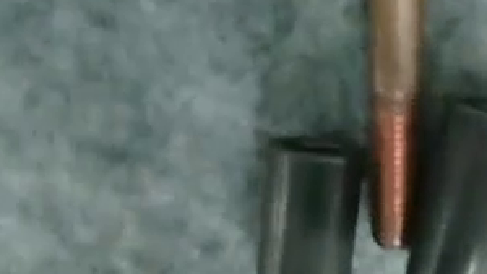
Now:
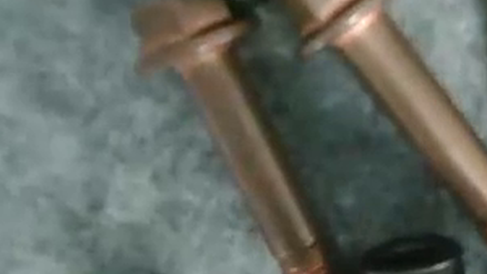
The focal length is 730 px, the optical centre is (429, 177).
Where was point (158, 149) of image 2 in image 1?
out of view
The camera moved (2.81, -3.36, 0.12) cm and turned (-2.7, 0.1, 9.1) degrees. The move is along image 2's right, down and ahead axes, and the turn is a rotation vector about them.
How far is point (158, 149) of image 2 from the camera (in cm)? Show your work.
Same point in image 1: out of view, so can't triangulate
Depth by eye ≈ 12.8 cm
